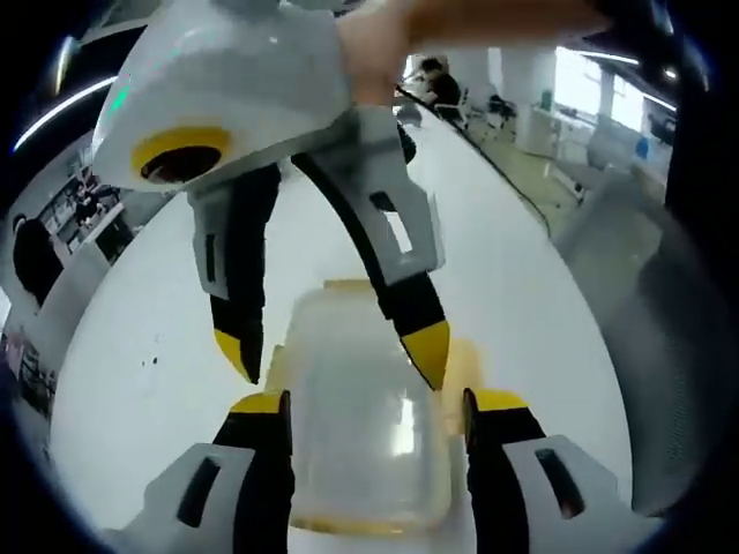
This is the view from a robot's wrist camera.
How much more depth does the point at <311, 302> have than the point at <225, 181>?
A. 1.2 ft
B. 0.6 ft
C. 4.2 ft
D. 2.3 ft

B.

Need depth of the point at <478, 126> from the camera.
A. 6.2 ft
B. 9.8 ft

B.

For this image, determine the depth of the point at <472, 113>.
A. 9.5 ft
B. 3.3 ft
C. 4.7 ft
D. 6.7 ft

A.

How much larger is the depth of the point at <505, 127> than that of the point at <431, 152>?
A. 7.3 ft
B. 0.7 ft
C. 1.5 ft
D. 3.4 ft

A.

